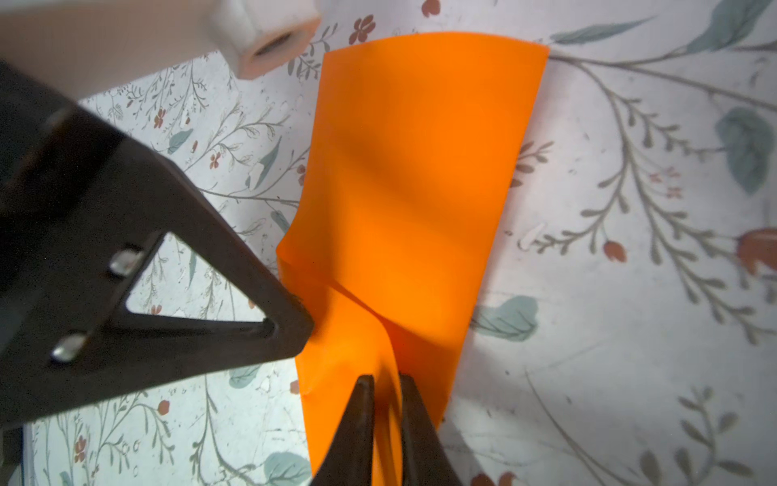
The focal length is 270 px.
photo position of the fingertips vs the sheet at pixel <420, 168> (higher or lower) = lower
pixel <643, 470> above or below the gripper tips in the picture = below
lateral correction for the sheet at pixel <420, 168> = right
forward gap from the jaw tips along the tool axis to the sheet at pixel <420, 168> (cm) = 5
